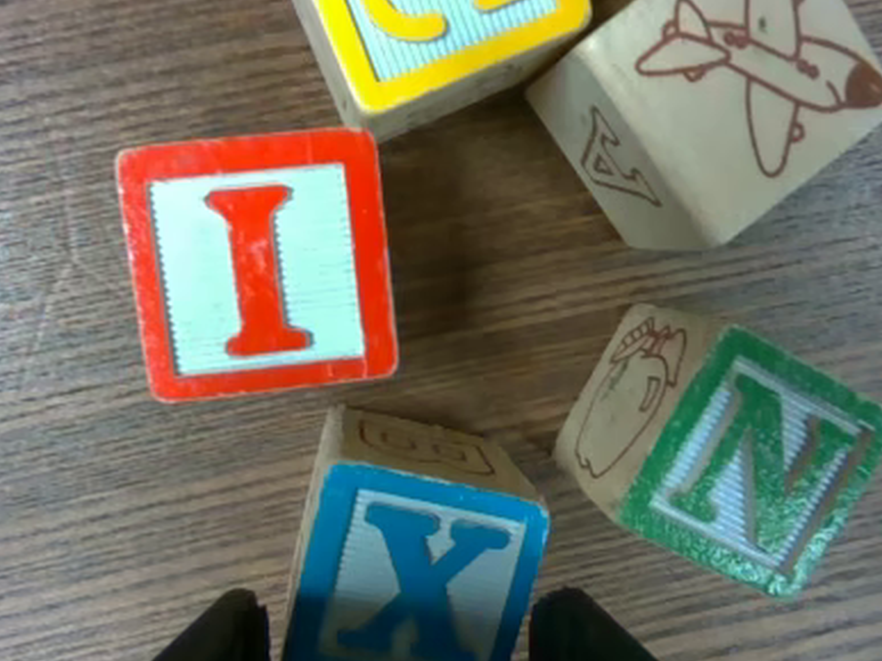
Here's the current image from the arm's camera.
Moving the red-edged cube near (251, 208) toward the blue-edged cube near (422, 536): up or down, as seen in the picture?
down
Which horizontal direction does the blue-edged cube near (422, 536) take toward the red-edged cube near (251, 208) in this image, right or left?
left
